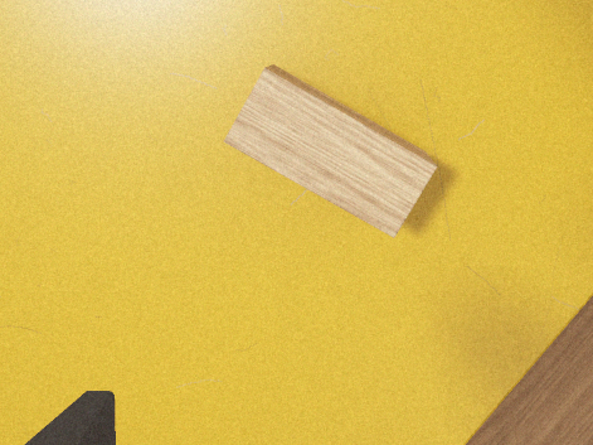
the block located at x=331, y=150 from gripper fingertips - 0.21 meters
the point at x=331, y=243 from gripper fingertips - 0.26 meters
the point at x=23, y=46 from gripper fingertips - 0.31 meters
